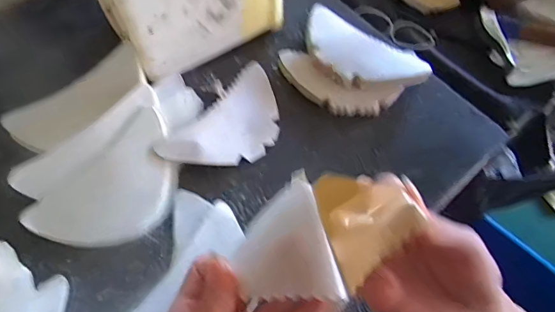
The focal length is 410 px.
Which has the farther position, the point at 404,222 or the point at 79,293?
the point at 79,293

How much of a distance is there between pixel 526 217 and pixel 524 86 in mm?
1061

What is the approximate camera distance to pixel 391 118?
439 mm

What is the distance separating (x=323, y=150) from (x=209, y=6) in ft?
0.597

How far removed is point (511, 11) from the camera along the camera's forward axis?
0.523 m

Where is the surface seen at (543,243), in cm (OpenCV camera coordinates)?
(84.8, 27.5, 136.0)

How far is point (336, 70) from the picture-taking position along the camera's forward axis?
0.428 metres

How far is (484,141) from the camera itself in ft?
1.461

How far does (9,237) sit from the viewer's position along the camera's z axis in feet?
1.137

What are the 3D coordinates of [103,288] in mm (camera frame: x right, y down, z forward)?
(-147, 111, 347)

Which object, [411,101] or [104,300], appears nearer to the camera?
[104,300]

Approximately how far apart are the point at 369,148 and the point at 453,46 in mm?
202

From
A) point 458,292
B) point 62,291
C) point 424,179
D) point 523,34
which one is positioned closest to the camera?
point 458,292

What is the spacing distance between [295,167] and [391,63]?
15.7cm

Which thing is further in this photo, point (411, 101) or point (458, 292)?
point (411, 101)

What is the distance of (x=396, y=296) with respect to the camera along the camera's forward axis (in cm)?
27.0

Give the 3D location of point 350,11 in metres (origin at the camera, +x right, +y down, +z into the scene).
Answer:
(0.092, -0.184, 0.506)

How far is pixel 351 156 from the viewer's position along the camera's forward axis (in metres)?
0.415

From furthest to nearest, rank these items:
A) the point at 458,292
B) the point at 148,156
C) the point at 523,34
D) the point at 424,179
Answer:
the point at 523,34
the point at 424,179
the point at 148,156
the point at 458,292

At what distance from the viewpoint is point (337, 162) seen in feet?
1.347

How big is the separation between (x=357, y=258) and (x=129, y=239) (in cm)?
21.9

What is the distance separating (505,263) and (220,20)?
739 millimetres

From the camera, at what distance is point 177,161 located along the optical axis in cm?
38.7
